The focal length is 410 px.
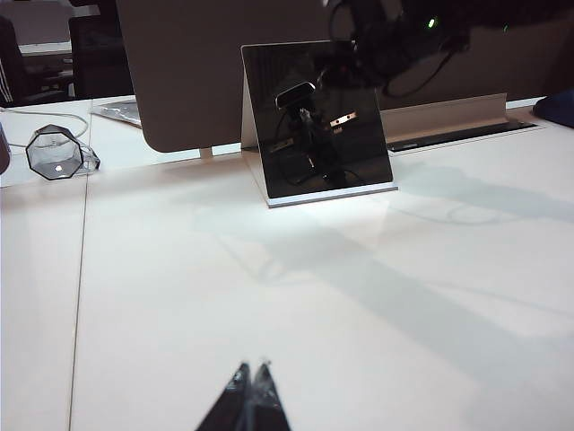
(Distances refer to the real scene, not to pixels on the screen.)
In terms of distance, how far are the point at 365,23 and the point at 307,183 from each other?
8.61 inches

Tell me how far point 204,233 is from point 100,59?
2.063m

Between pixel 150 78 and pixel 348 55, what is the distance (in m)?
0.347

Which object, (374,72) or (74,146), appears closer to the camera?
(374,72)

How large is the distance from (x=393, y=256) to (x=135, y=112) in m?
0.840

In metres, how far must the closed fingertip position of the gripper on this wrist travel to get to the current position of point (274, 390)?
0.215

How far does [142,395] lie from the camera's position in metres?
0.292

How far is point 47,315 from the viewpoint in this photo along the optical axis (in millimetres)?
370

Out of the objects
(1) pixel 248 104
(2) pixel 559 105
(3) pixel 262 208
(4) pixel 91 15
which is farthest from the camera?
(4) pixel 91 15

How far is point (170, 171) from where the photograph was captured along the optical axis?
27.24 inches

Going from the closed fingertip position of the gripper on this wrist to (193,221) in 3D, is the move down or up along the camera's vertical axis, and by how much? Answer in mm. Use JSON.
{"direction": "up", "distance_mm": 32}

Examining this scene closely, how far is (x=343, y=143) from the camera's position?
0.611m

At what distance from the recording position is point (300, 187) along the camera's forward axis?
0.582m

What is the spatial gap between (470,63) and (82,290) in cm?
85.6

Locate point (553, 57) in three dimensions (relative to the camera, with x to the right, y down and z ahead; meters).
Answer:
(0.610, -0.373, 0.959)

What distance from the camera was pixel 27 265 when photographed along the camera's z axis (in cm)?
44.6

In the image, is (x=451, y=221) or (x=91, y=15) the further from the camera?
(x=91, y=15)

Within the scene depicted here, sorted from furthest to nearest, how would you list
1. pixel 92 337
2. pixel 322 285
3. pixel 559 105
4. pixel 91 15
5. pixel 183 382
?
pixel 91 15 → pixel 559 105 → pixel 322 285 → pixel 92 337 → pixel 183 382

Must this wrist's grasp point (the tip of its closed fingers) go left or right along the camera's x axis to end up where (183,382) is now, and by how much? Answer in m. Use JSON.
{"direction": "left", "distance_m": 0.072}

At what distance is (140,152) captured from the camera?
31.27 inches

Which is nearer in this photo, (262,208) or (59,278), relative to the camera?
(59,278)

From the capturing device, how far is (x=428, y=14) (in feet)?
1.290

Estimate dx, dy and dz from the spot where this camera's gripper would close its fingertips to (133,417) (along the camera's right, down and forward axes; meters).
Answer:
(-0.100, 0.097, 0.181)

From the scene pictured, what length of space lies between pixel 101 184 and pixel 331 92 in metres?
0.389

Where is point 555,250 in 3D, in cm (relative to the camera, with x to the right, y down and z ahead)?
(28.4, 3.6, 44.5)

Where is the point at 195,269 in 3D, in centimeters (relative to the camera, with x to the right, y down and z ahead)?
(-10.4, 5.6, 43.0)

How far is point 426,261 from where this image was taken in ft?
1.412
